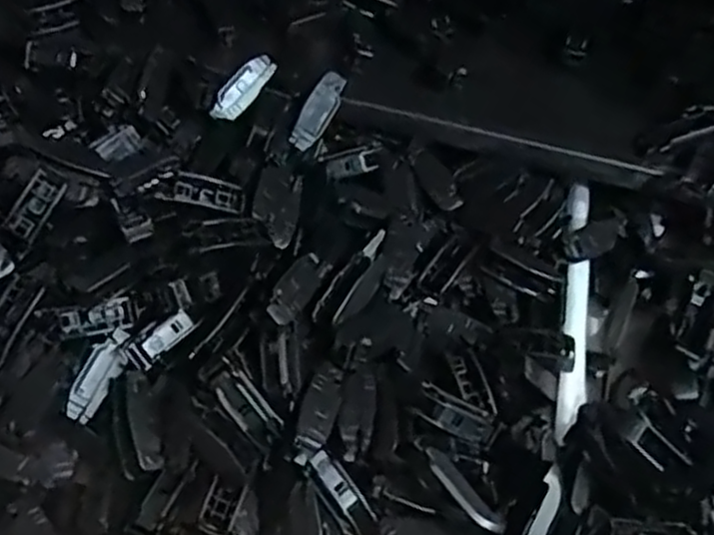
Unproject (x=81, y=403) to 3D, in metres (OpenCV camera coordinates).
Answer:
(-0.136, 0.067, 0.358)

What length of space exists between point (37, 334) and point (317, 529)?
16.9 cm

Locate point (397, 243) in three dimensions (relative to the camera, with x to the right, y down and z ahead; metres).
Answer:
(0.023, -0.014, 0.413)

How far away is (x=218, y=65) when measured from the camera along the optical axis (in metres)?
0.44

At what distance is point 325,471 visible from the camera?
353 millimetres

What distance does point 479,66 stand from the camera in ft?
1.53

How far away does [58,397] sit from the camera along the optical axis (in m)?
0.35

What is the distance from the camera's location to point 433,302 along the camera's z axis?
16.56 inches

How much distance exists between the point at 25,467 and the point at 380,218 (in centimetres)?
22.1

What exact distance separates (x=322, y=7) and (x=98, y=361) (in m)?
0.26

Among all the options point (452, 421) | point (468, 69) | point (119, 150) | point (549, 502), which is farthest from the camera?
point (468, 69)

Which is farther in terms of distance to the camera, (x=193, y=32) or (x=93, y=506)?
(x=193, y=32)

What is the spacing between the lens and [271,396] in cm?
35.4

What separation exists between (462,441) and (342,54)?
24.7 centimetres

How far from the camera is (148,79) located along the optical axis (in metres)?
0.43

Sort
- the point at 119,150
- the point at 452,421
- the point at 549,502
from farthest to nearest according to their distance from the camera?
the point at 119,150
the point at 452,421
the point at 549,502

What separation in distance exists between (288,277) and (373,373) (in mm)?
65

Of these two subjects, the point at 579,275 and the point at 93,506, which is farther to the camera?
the point at 579,275

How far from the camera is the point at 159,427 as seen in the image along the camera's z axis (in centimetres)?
35.0

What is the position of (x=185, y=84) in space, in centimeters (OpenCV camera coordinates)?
(-10.2, -10.8, 43.0)

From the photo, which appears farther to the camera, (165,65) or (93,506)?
(165,65)

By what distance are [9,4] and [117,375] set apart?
0.815ft

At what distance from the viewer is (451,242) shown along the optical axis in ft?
1.40
